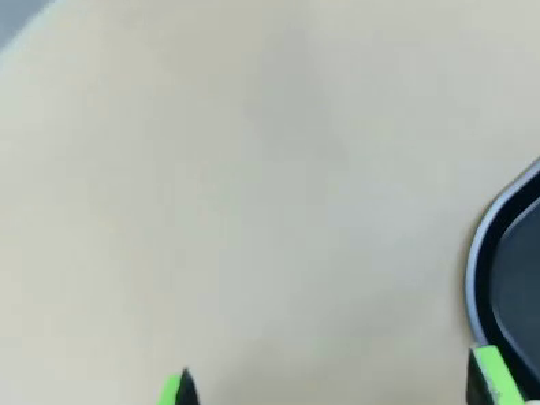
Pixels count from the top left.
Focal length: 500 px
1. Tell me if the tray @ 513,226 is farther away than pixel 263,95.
No.
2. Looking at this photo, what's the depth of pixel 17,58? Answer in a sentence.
That's 32.6 centimeters.
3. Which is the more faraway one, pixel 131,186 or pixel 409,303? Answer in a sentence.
Pixel 131,186 is the more distant one.
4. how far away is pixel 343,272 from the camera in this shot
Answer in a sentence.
That's 24.2 centimeters.
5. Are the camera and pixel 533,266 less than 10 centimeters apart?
No.
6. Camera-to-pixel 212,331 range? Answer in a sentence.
Pixel 212,331 sits about 25.4 centimeters away.
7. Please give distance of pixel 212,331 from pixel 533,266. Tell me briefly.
Just about 16.6 centimeters.
